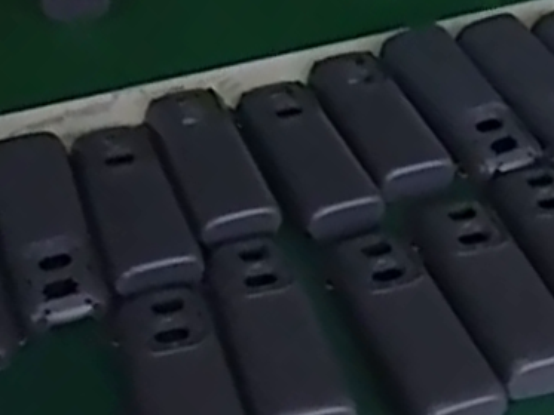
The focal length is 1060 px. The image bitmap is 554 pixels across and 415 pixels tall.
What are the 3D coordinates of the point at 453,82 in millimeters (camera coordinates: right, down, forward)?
(93, -66, 559)

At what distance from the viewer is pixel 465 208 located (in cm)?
50.6

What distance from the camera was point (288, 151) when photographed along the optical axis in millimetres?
522

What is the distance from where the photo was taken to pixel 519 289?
472 millimetres

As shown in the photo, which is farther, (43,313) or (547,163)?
(547,163)

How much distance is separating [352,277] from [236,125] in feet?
0.348

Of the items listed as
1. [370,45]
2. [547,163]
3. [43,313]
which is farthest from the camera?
[370,45]

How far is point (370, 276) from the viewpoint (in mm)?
473

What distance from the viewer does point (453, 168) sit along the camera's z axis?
524 millimetres

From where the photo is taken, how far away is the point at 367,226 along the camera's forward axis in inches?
19.49

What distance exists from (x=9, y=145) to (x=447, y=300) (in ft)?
0.726

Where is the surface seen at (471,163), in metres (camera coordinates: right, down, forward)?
(0.096, -0.022, 0.528)

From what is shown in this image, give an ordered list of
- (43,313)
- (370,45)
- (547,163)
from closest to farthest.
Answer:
(43,313), (547,163), (370,45)

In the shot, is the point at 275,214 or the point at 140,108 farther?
the point at 140,108

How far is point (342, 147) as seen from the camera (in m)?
0.524

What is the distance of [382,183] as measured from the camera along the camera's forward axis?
1.669 feet

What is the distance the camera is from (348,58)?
581 mm

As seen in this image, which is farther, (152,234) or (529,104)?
(529,104)

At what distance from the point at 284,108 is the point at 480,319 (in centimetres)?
15.6

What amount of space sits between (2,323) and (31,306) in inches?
0.59

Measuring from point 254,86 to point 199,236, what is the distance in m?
0.114

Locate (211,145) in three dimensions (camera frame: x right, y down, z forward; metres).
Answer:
(-0.032, -0.030, 0.517)

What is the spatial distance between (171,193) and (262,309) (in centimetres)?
7.9
